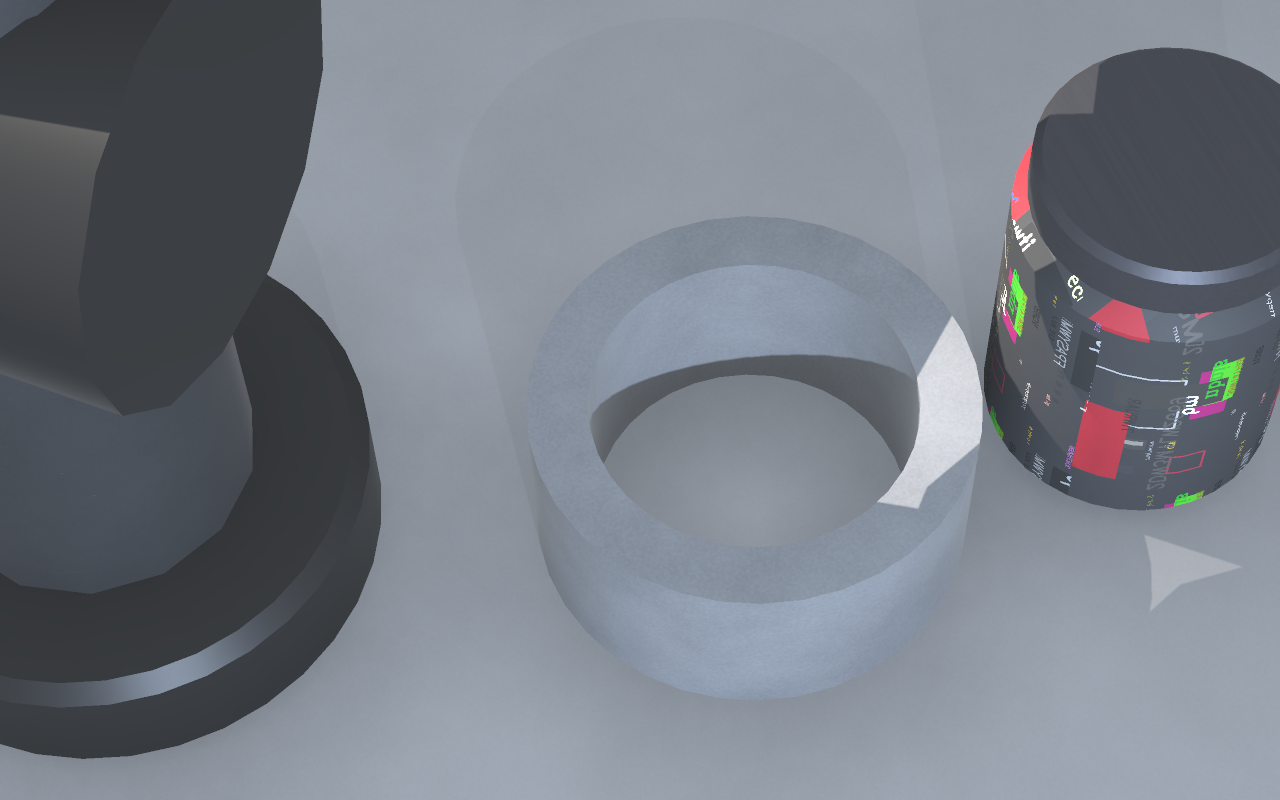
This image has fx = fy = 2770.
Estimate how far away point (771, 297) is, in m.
0.66
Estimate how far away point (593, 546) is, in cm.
61.3
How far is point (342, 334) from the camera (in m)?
0.70
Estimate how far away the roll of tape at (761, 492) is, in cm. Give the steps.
Real size: about 11.4 cm
Opposite edges: (737, 217), (780, 697)
Size in the image = sqrt((780 - 737)^2 + (697 - 217)^2) = 482 px
Depth = focal length * real size / size in the image = 2770 * 11.4 / 482 = 65.5 cm
